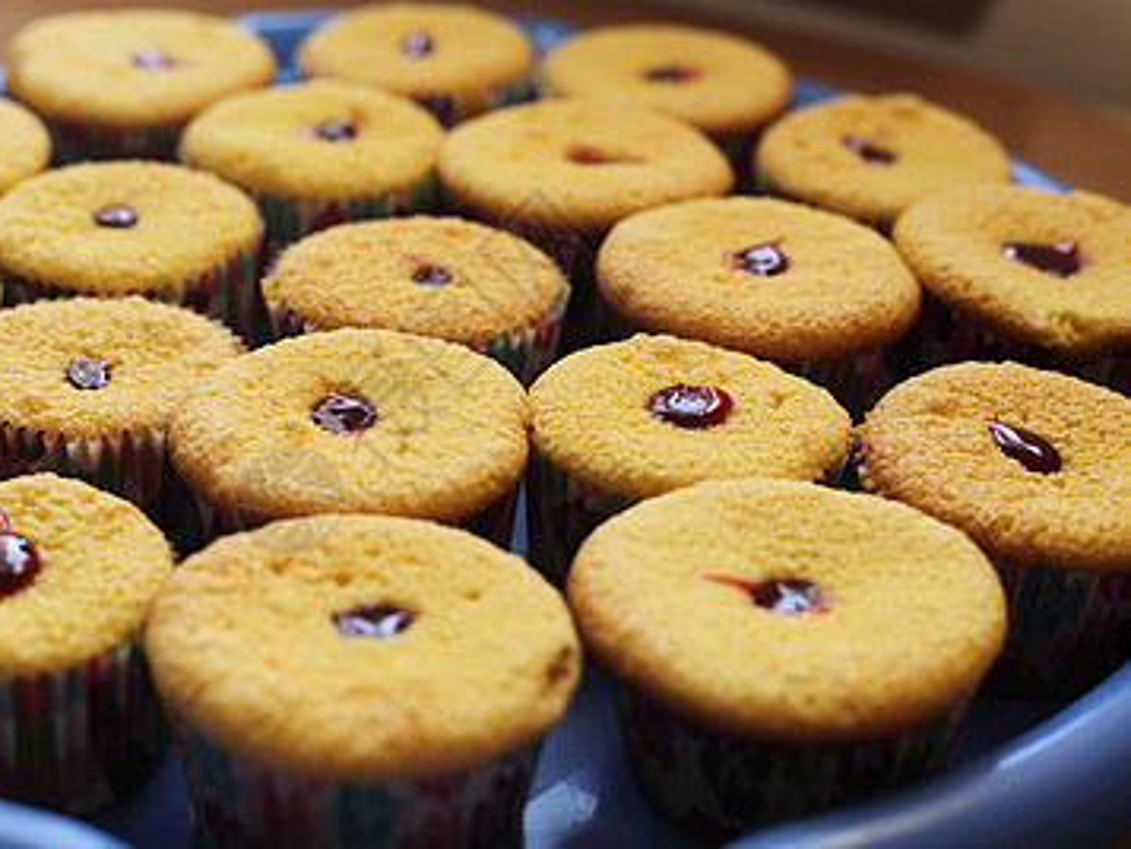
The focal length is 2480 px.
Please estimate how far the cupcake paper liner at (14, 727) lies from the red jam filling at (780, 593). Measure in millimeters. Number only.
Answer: 133
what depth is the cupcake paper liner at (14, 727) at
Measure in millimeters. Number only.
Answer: 420
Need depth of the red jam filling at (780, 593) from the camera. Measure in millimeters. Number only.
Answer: 427
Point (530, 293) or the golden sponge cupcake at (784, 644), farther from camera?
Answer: point (530, 293)
